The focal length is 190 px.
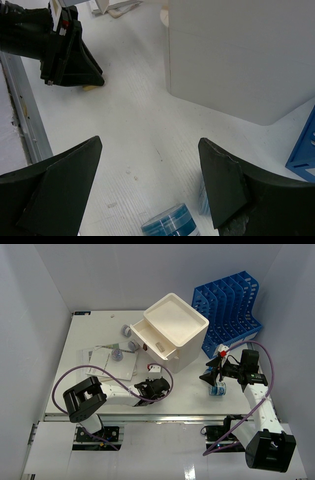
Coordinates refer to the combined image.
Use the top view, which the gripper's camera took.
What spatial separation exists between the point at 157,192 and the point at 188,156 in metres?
0.071

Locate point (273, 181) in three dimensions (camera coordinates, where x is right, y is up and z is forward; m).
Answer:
(0.042, -0.022, 0.069)

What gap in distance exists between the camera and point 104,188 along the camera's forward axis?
0.964 feet

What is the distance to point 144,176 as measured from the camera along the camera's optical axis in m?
0.295

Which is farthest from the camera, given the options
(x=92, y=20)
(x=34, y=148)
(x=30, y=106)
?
(x=92, y=20)

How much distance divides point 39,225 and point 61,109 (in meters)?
0.307

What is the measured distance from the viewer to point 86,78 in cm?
32.1

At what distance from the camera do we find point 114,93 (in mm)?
349

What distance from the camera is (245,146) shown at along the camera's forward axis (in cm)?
29.9

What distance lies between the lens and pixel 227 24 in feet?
0.557

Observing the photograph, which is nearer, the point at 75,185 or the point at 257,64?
the point at 75,185

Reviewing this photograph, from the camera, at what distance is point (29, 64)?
1.275 ft

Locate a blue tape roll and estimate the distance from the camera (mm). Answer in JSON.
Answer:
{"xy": [170, 224], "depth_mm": 216}

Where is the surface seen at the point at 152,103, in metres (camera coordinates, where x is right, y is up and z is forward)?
(-0.008, 0.031, 0.337)

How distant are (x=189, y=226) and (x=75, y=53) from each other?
0.275 m

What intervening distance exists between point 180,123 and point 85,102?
0.173 metres

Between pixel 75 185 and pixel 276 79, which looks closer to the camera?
pixel 75 185

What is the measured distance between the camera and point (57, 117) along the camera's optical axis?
342 mm
